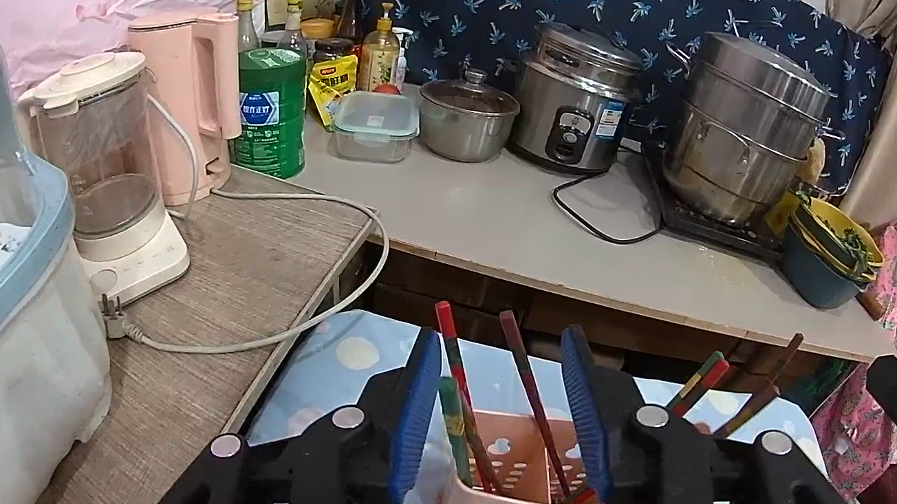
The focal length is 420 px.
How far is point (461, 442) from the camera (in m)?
0.18
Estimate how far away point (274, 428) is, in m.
0.32
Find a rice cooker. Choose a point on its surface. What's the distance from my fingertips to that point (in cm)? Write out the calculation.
Where the fingertips would meet: at (499, 336), depth ≈ 13.1 cm
Rice cooker: at (576, 95), depth ≈ 72.2 cm
Forward = object depth − fingertip depth = 72.2 − 13.1 = 59.1 cm
Right of the fingertips ≈ 13.6 cm
Down from the fingertips ≈ -26.8 cm
Straight-line distance = √(forward² + right² + down²) = √(59.1² + 13.6² + (-26.8)²) = 66.3 cm
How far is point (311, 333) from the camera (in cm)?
43.8
